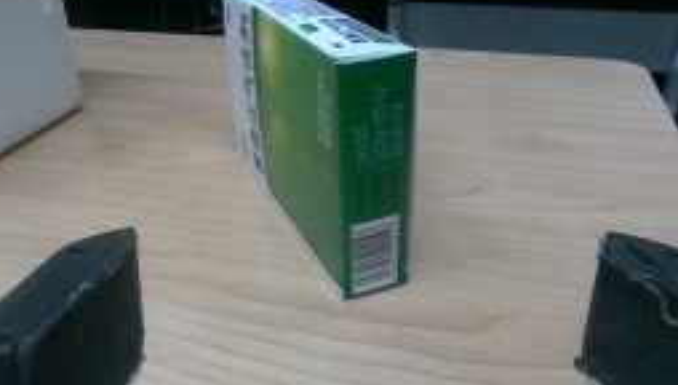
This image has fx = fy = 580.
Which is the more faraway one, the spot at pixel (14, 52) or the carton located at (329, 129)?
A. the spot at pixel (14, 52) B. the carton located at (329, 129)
A
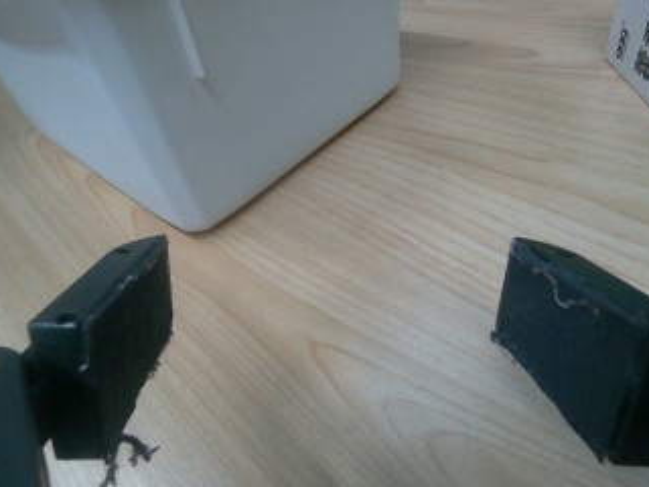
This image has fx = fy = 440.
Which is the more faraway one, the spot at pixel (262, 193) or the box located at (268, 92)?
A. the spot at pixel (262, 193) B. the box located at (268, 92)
A
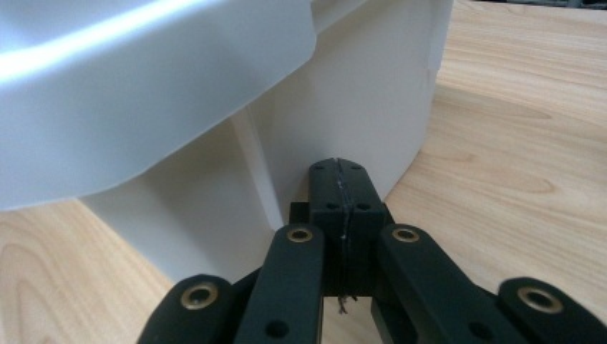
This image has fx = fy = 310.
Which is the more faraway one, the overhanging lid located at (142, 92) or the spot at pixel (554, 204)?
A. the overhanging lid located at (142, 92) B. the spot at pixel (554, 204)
B
